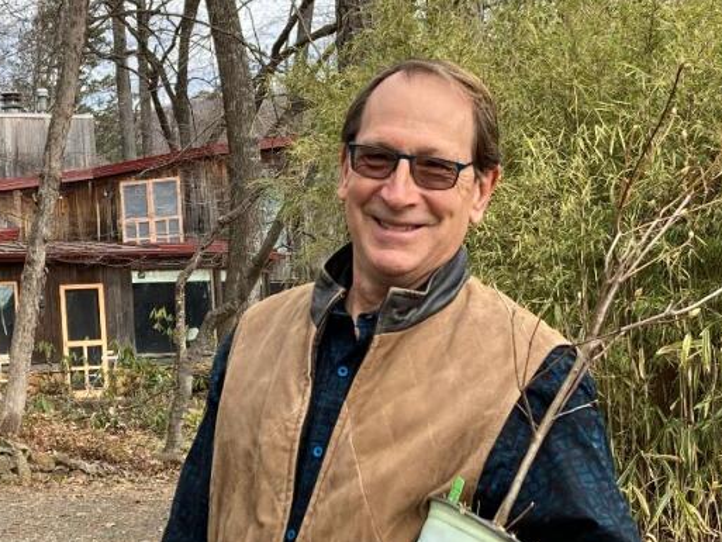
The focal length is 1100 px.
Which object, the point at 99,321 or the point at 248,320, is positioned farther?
the point at 99,321

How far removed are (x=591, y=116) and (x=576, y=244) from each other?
0.72 meters

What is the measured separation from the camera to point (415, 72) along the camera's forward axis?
4.78 ft

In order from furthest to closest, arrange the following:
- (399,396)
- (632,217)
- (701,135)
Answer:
(701,135), (632,217), (399,396)

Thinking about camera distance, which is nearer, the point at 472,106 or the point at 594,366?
the point at 472,106

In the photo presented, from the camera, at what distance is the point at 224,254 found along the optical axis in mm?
17696

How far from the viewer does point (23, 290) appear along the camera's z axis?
418 inches

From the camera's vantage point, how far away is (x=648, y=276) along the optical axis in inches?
158

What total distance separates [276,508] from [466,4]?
4.40 meters

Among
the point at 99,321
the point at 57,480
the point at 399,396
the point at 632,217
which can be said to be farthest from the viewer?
the point at 99,321

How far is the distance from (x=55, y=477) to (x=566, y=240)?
23.4 ft

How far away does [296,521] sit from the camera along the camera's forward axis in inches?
55.0

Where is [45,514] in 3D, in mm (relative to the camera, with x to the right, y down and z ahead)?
(-2443, 1886, 8323)

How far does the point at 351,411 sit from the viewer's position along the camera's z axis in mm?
1372

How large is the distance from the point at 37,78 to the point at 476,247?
26.7 m

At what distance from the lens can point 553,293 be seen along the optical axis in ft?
13.1

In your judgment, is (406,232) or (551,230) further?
(551,230)

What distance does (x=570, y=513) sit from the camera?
1286mm

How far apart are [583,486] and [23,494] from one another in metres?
8.61

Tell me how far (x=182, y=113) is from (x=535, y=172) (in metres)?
16.7

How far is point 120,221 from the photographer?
72.4 ft

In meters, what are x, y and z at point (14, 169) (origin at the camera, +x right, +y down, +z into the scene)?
(-8.02, -2.35, 25.22)

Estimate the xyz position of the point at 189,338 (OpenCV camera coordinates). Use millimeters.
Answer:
(-3131, 1230, 19859)
